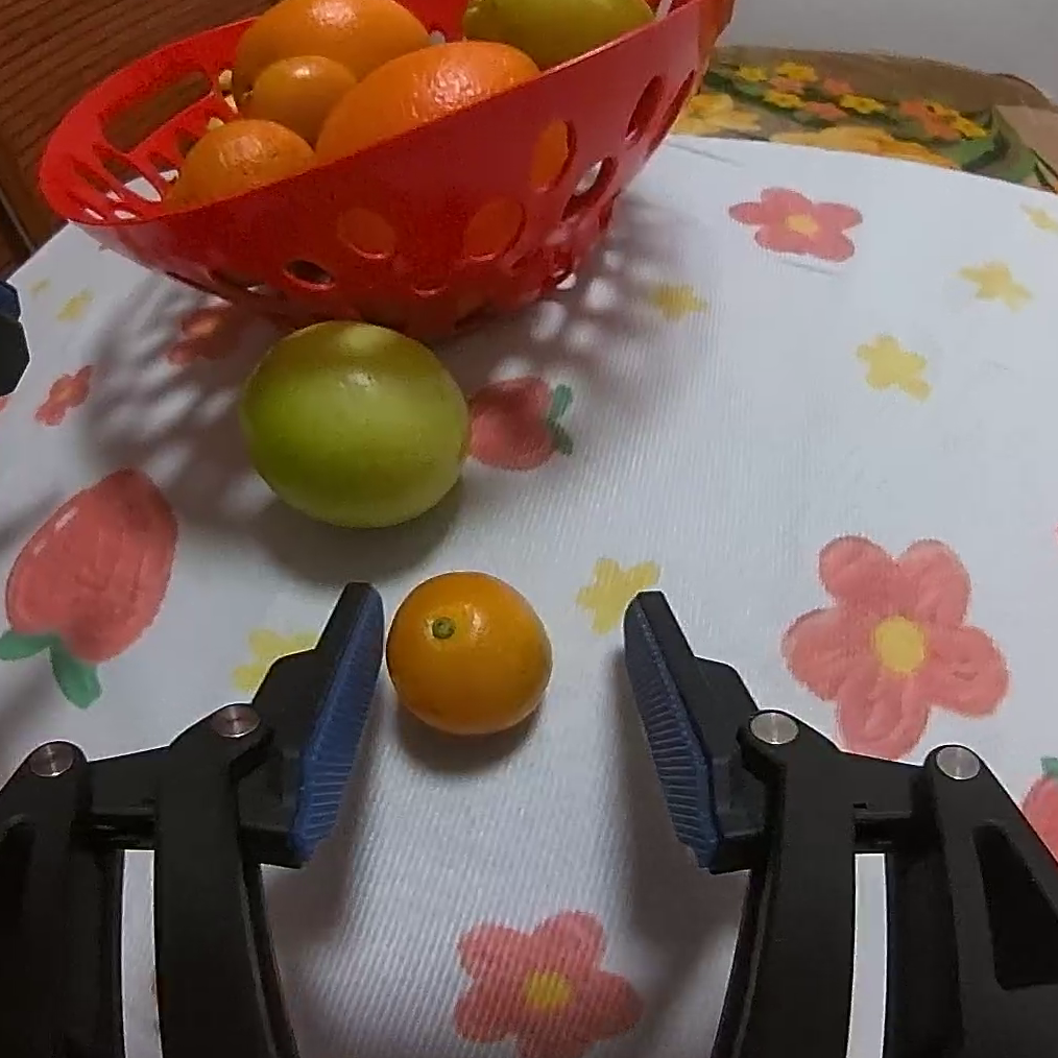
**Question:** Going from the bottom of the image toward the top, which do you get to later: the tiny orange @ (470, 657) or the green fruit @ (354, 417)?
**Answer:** the green fruit

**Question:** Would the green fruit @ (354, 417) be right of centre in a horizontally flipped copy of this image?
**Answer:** yes

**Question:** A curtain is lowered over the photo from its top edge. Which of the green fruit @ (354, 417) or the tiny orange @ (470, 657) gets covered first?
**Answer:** the green fruit

